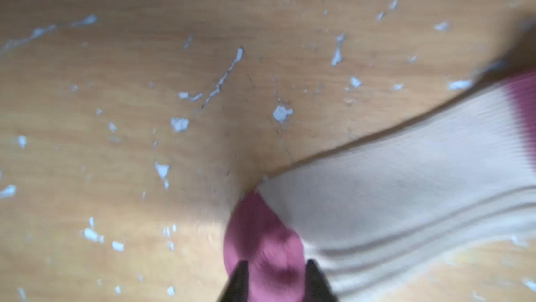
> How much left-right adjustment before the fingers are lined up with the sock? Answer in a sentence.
The horizontal offset in the image from the tool tip to the sock is 0.101 metres to the right.
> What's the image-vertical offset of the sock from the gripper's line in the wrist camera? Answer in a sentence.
The up/down move of the end effector in its own frame that lines it up with the sock is 0.024 metres up.
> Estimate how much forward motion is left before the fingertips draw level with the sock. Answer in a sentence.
Only counting the approach direction, the sock is forward of the fingertip plane by 0.029 metres.
